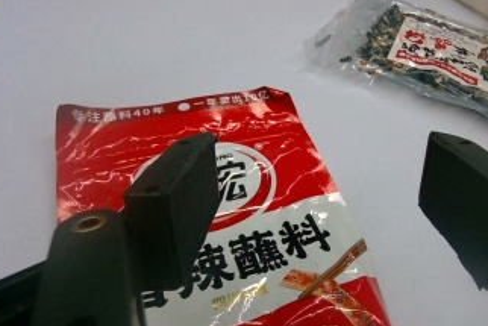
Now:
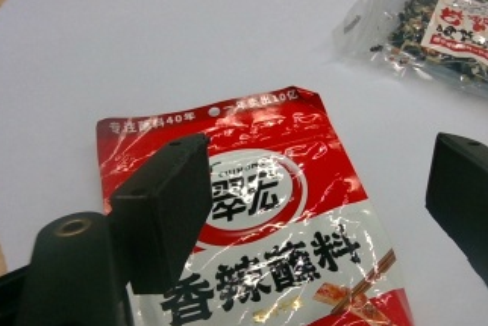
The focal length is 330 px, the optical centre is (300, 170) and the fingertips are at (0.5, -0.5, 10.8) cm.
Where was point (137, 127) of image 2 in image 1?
[102, 117]
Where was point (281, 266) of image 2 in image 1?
[246, 253]
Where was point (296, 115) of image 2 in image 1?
[266, 114]
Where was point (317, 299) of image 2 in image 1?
[284, 285]
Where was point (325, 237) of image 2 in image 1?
[293, 226]
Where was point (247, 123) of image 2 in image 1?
[217, 119]
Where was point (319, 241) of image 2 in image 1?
[287, 230]
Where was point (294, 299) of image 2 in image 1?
[259, 286]
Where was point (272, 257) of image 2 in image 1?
[236, 245]
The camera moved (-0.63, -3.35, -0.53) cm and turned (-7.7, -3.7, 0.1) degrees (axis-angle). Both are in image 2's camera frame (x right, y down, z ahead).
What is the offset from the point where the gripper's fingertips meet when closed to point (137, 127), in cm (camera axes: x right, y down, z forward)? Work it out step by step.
Same point in image 1: (102, 117)
Lens distortion: small
Without the rotation = (102, 117) rotated by (7.7, 3.7, -0.1) degrees = (124, 73)
Parallax in y = 73 − 127 = -54 px
Pixels from centre = 73 − 170 = -97 px
Depth = (focal length × move down − pixels from centre × move ahead) / parallax = (330 × (-3.35) − (-97) × (-0.53)) / (-54) = (-1105.5 − 51.41) / (-54) = -1156.91 / (-54) = 21.4 cm
Right of the camera = (x − centre x) × depth / focal length = (137 − 300) × 21.4 / 330 = -10.6 cm
Down from the camera = (y − centre y) × depth / focal length = (127 − 170) × 21.4 / 330 = -2.8 cm
Offset = (right, down, depth) − fingertips = (-10.6, -2.8, 21.4) − (0.5, -0.5, 10.8) = (-11.1, -2.3, 10.6) cm
If I closed now, would that point be between the fingertips? no
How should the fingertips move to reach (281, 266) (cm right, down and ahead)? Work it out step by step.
Same point in image 1: (246, 253)
Lens distortion: small
Without the rotation = (246, 253) rotated by (7.7, 3.7, -0.1) degrees = (269, 207)
Parallax in y = 207 − 266 = -59 px
Pixels from centre = 207 − 170 = 37 px
Depth = (focal length × move down − pixels from centre × move ahead) / parallax = (330 × (-3.35) − 37 × (-0.53)) / (-59) = (-1105.5 − (-19.61)) / (-59) = -1085.89 / (-59) = 18.4 cm
Right of the camera = (x − centre x) × depth / focal length = (281 − 300) × 18.4 / 330 = -1.1 cm
Down from the camera = (y − centre y) × depth / focal length = (266 − 170) × 18.4 / 330 = 5.4 cm
Offset = (right, down, depth) − fingertips = (-1.1, 5.4, 18.4) − (0.5, -0.5, 10.8) = (-1.6, 5.9, 7.6) cm
If I closed now, would that point be between the fingertips? no
